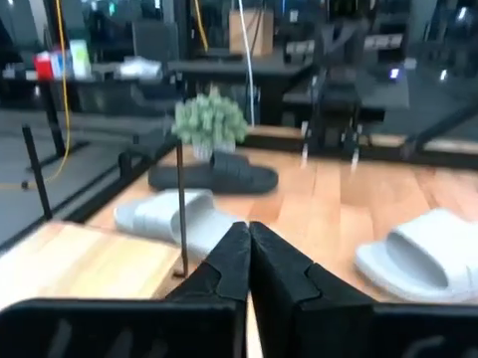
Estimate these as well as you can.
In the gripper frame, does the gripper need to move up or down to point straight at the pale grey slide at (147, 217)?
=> down
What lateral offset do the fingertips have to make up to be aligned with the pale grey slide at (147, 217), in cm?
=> 10.3 to the left
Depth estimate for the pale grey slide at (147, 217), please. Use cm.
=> 43.4
